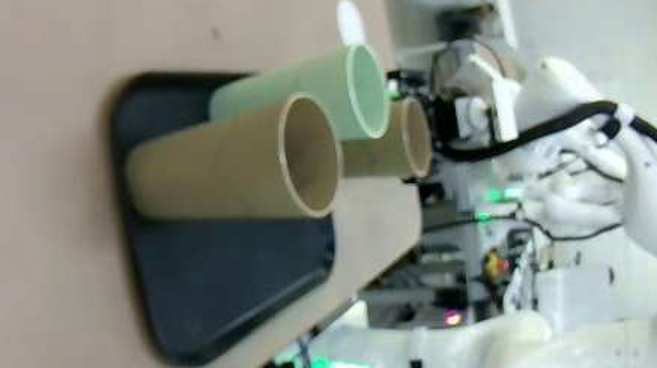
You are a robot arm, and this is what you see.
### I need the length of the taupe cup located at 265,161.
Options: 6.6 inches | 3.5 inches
6.6 inches

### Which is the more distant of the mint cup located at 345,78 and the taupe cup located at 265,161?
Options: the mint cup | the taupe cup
the mint cup

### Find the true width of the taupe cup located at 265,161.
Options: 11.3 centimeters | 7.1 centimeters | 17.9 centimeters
7.1 centimeters

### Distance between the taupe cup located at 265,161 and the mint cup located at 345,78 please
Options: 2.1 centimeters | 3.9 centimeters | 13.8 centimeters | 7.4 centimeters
13.8 centimeters

